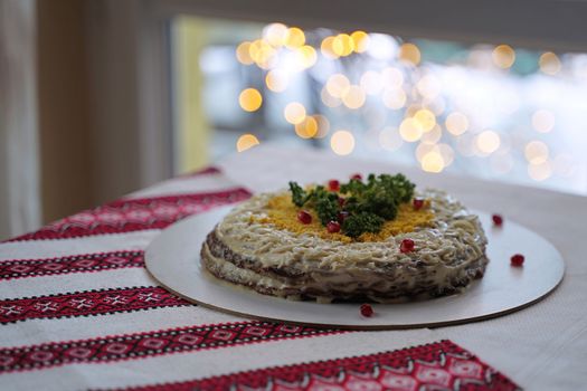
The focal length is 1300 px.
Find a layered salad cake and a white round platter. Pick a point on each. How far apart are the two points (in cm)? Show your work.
Layered salad cake: at (349, 241), depth ~ 91.2 cm
White round platter: at (414, 314), depth ~ 87.6 cm
Gap across the image ~ 6.3 cm
Depth gap = 91.2 - 87.6 = 3.6 cm
Total distance = sqrt(gap across the image**2 + depth gap**2) = sqrt(6.3**2 + 3.6**2) = 7.3 cm
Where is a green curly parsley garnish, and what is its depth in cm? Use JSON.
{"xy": [357, 201], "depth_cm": 96.1}
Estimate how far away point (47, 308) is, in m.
0.888
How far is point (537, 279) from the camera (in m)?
0.937
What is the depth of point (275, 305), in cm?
88.8
